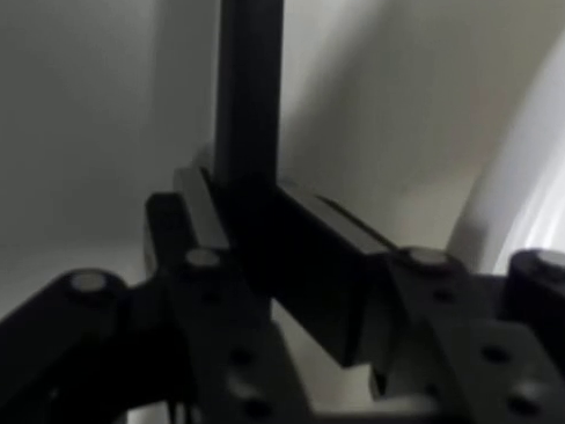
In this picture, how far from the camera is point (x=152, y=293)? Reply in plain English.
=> Maybe 0.125 m.
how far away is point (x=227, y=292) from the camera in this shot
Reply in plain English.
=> Roughly 0.115 m.
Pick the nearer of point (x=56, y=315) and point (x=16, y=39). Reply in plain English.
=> point (x=56, y=315)
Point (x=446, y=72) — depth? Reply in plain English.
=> Looks like 0.174 m.
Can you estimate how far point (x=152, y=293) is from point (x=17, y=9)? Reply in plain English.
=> It comes to 0.061 m.
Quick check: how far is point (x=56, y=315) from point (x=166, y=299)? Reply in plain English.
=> Close to 0.016 m.
